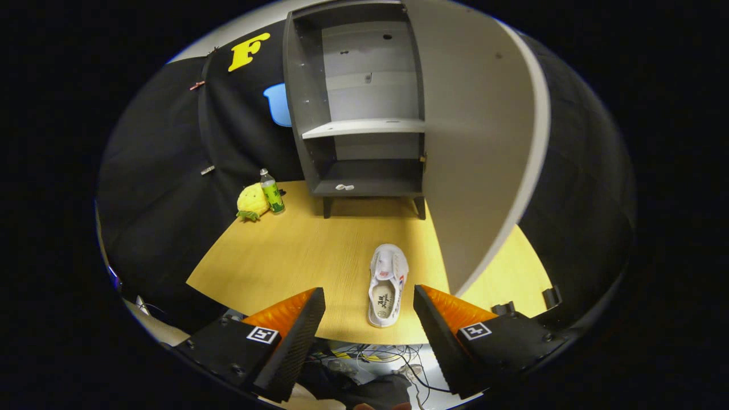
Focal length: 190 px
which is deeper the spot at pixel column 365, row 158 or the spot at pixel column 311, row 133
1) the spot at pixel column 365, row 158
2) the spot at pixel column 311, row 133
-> 1
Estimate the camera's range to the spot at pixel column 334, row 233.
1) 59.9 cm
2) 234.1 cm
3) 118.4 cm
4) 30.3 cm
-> 1
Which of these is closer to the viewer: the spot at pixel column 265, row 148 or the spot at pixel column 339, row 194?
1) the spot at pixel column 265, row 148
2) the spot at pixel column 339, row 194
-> 2
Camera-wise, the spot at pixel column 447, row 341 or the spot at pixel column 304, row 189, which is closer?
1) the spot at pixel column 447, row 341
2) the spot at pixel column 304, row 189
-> 1
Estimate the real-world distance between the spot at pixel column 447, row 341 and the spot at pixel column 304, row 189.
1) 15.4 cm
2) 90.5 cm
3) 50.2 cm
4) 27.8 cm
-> 2
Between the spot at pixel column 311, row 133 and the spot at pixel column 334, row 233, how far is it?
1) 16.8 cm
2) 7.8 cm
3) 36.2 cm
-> 3
